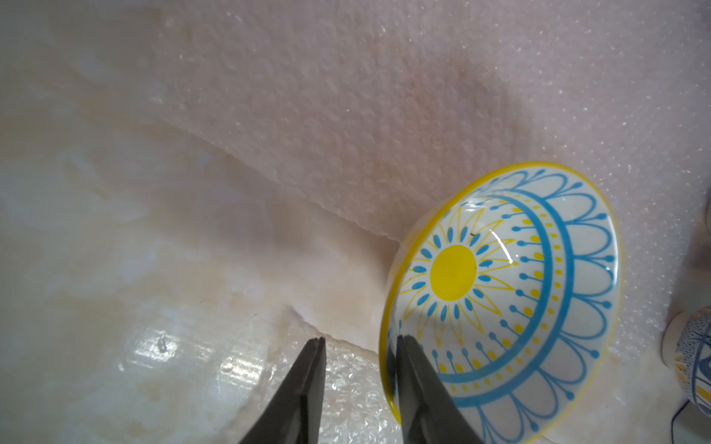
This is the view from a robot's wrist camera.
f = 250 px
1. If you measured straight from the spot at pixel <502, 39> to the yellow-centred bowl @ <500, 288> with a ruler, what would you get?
around 13.1 cm
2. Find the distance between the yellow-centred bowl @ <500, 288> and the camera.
around 14.0 cm
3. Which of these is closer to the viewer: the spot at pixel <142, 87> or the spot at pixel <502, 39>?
the spot at pixel <142, 87>
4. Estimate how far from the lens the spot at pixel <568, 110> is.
around 15.9 cm
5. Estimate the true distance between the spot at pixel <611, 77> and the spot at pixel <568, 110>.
around 4.3 cm
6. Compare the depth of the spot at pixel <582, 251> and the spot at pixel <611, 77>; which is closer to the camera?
the spot at pixel <582, 251>
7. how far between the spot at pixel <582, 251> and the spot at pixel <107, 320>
around 21.8 cm
